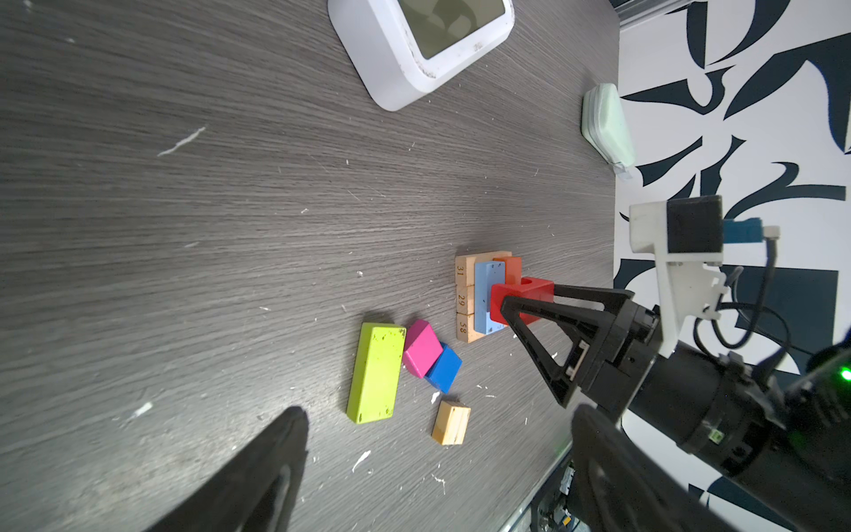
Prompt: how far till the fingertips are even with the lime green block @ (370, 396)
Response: About 7.9 cm.

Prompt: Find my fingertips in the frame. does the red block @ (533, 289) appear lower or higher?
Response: Higher.

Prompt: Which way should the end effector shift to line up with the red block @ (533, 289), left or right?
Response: Right.

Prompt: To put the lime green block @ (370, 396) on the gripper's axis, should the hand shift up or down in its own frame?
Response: Down.

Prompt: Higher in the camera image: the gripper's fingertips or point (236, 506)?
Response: The gripper's fingertips.

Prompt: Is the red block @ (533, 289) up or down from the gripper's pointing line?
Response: Down.

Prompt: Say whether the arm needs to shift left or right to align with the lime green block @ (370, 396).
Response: Left.

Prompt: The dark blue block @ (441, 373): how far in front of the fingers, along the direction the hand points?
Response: About 12.0 cm.

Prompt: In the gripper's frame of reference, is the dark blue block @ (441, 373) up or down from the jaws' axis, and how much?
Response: Down 10.8 cm.

